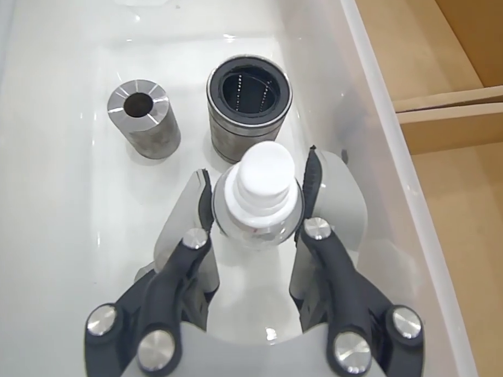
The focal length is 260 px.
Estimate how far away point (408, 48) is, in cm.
27.8
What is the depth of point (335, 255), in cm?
8.0
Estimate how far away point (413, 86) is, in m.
0.26
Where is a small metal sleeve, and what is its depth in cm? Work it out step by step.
Location: (143, 118)
Edges: (122, 84), (173, 152)
Span in the image = √((173 − 122)² + (152 − 84)²) = 85 px
Physical span ≈ 5.8 cm
Depth = focal length × physical span / span in the image = 260 × 5.8 / 85 = 17.7 cm
